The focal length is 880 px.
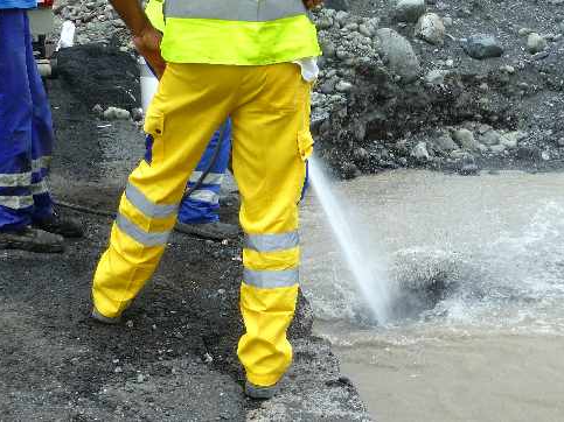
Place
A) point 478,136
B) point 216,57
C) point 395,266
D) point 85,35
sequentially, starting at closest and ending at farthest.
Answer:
1. point 216,57
2. point 395,266
3. point 478,136
4. point 85,35

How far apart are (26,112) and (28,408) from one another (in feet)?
4.97

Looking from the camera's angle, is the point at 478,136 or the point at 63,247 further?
the point at 478,136

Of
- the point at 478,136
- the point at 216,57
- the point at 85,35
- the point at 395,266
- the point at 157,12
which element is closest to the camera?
the point at 216,57

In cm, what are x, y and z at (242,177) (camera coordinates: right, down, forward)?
(-13, -11, 281)

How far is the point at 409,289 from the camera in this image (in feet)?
14.6

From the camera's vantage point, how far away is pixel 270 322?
2.77m

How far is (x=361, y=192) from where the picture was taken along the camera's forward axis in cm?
588

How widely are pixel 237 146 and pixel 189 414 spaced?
0.85 m

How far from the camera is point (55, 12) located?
9.03 m

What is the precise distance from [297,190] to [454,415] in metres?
1.20

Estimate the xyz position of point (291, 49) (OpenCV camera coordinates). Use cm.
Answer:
(3, -49, 268)

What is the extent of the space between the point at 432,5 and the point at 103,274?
5508mm

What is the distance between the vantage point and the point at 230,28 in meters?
2.60

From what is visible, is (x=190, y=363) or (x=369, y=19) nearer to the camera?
(x=190, y=363)

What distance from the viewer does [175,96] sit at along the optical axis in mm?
2758

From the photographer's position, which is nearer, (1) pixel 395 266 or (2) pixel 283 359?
(2) pixel 283 359

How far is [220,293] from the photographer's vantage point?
3.65 meters

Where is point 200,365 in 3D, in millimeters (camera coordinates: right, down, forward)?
(-277, 525, 3005)

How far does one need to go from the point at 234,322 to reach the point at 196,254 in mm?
749

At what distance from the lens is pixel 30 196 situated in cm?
391

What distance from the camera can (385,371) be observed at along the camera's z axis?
3.67 metres

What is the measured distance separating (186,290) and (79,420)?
3.45 feet
